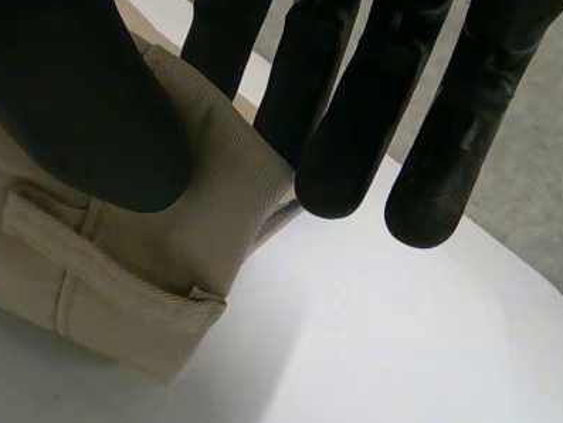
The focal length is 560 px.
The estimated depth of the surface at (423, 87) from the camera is 65 centimetres.
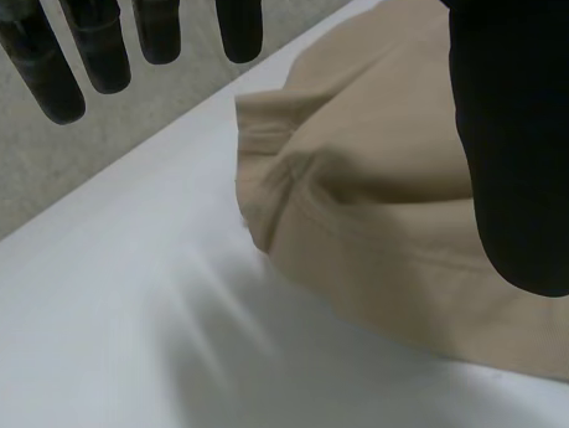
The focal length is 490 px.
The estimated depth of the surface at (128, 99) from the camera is 62 centimetres.
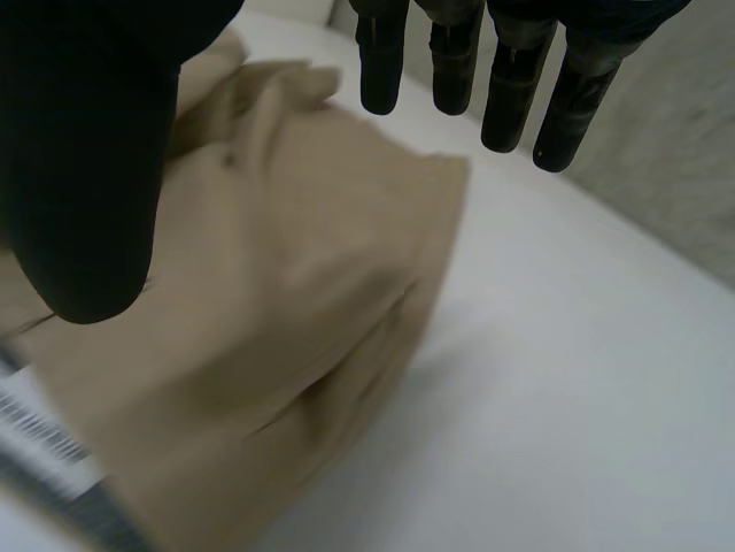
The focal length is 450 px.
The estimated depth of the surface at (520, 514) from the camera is 24 centimetres.
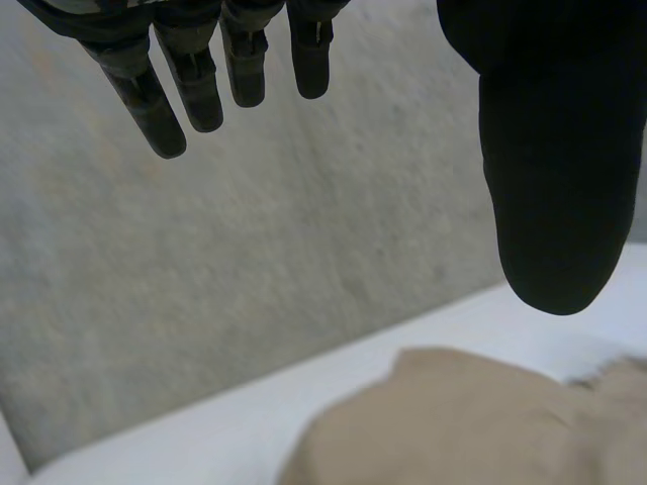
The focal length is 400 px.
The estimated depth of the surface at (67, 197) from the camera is 60 centimetres.
